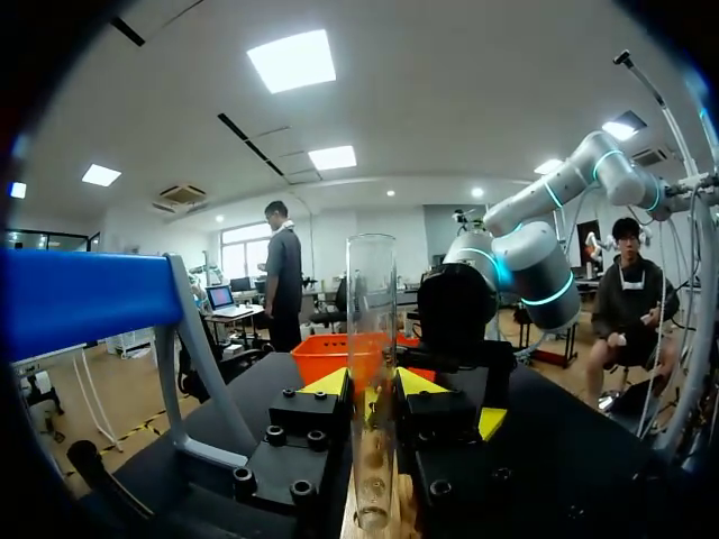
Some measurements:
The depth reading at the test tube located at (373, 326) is 0.1 m.
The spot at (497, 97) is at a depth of 1.6 m.
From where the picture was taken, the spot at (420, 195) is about 4.6 m away.
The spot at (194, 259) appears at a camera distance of 4.5 m.
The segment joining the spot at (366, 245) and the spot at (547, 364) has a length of 2.6 m.
